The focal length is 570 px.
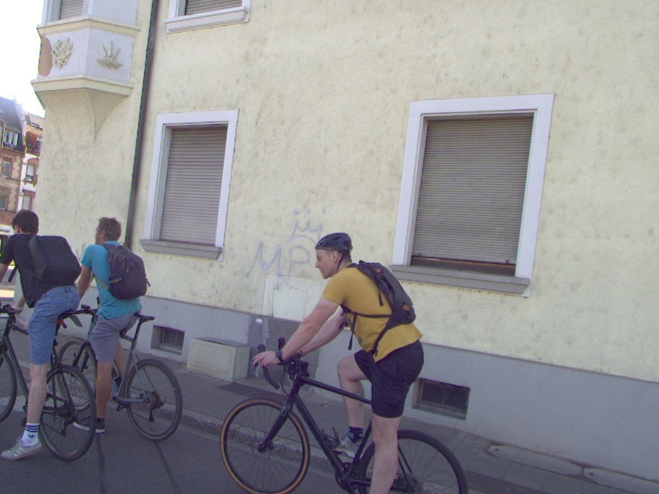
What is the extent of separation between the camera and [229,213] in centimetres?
802

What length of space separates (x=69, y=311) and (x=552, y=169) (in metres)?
5.04

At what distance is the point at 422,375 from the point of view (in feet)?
11.6

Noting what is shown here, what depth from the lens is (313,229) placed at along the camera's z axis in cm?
748

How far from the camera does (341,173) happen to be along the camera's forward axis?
7389 mm

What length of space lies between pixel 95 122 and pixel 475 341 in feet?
22.3

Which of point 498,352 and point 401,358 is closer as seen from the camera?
point 401,358

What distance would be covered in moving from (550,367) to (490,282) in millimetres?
1020

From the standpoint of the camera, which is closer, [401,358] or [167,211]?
[401,358]

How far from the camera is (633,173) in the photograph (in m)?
6.15

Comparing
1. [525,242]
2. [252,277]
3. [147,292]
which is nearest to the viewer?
[147,292]

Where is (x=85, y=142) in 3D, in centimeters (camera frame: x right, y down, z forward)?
(-415, -173, 937)

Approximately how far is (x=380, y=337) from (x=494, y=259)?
3.50 m

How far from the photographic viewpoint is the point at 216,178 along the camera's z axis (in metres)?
8.37

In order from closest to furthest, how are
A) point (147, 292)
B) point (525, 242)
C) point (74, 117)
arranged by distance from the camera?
point (147, 292), point (525, 242), point (74, 117)

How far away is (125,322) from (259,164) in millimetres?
3636

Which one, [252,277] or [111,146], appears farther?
[111,146]

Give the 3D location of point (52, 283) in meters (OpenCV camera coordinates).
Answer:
(-2.03, 0.25, 3.96)

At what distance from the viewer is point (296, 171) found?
766cm

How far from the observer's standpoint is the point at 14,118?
2545 inches

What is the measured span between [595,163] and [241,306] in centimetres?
449

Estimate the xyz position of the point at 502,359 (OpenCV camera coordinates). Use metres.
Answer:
(1.84, 1.17, 6.37)

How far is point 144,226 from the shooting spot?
866 centimetres
